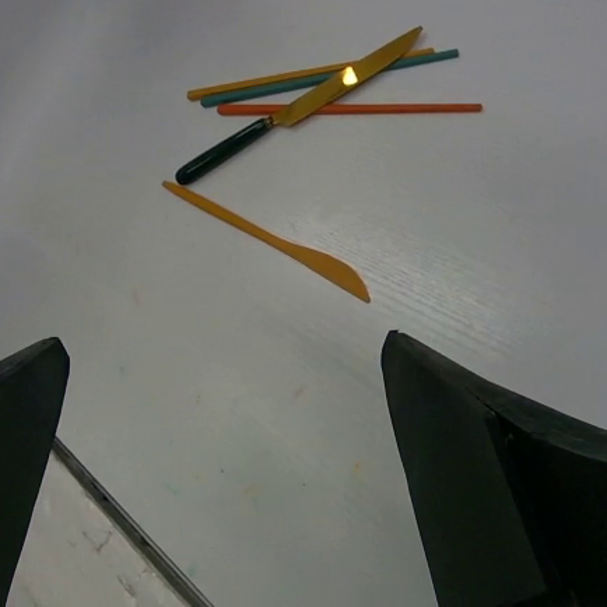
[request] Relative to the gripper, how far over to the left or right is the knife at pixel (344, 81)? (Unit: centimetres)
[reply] About 7.3 centimetres right.
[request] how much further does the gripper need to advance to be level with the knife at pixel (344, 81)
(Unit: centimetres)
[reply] It's 25.0 centimetres.
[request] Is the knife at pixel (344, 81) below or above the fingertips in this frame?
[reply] In the frame, the knife at pixel (344, 81) is above the fingertips.
